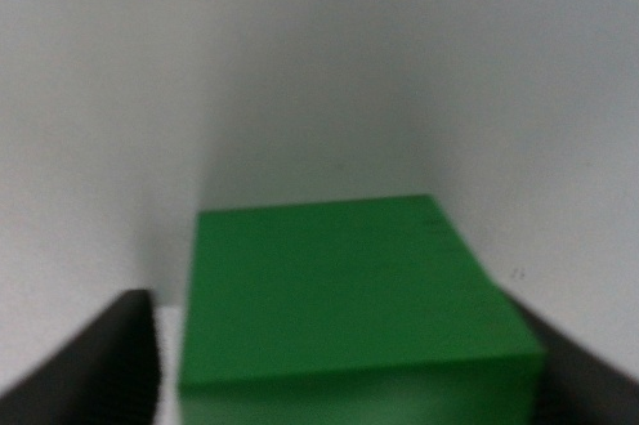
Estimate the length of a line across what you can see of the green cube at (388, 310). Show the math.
True size: about 4.9 cm
Edge pixels: (188, 310), (514, 310)
Size in pixels = 514 - 188 = 326 px
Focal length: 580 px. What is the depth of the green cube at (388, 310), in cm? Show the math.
Distance = focal length * true size / size in pixels = 580 * 4.9 / 326 = 8.7 cm
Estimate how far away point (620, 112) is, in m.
0.115
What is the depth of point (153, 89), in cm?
10.4
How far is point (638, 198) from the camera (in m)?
0.124
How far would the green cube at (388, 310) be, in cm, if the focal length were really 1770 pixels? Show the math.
Distance = focal length * true size / size in pixels = 1770 * 4.9 / 326 = 26.6 cm
